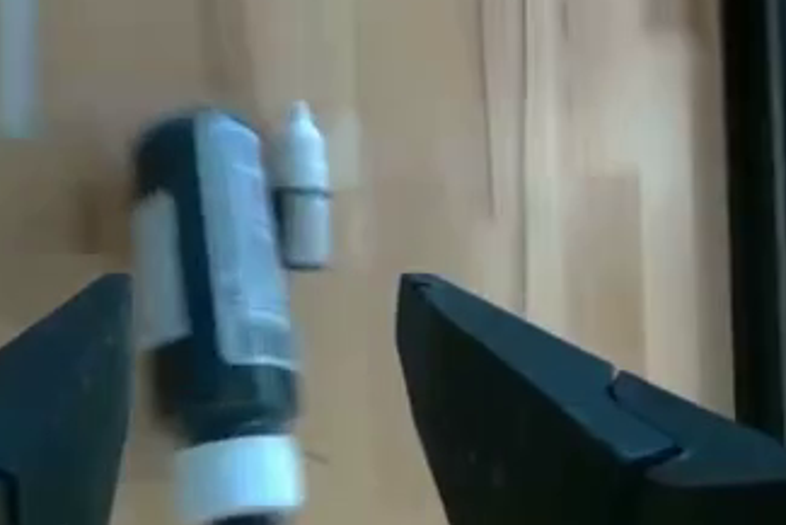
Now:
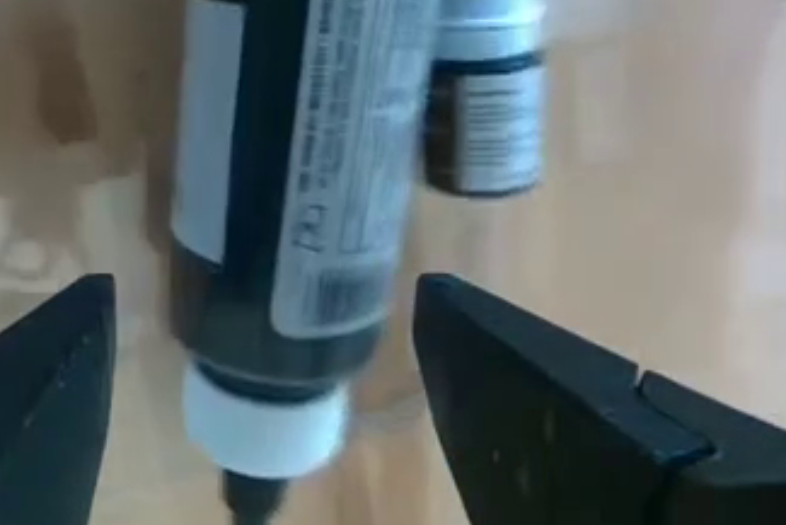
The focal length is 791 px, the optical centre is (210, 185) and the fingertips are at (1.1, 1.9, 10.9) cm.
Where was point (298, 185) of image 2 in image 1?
[217, 270]
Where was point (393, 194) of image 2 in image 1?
[272, 276]
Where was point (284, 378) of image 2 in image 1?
[243, 402]
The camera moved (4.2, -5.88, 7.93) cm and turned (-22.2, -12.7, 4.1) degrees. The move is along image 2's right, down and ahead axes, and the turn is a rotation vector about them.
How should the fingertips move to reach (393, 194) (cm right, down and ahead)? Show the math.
Match in image 1: (272, 276)
Lens distortion: small
With the camera's turn undone = (272, 276) rotated by (22.2, 12.7, -4.1) degrees = (457, -52)
Shift in y = -52 - 194 = -246 px
Pixels from centre = -52 - 185 = -237 px
Depth = (focal length * move down - pixels from centre * move ahead) / shift = (791 * (-5.88) - (-237) * 7.93) / (-246) = (-4651.08 - (-1879.41)) / (-246) = -2771.67 / (-246) = 11.3 cm
Right of the camera = (x - centre x) * depth / focal length = (393 - 210) * 11.3 / 791 = 2.6 cm
Down from the camera = (y - centre y) * depth / focal length = (194 - 185) * 11.3 / 791 = 0.1 cm
From the fingertips = (right, down, depth) - fingertips = (2.6, 0.1, 11.3) - (1.1, 1.9, 10.9) = (1.5, -1.8, 0.4) cm
Between the fingers? maybe
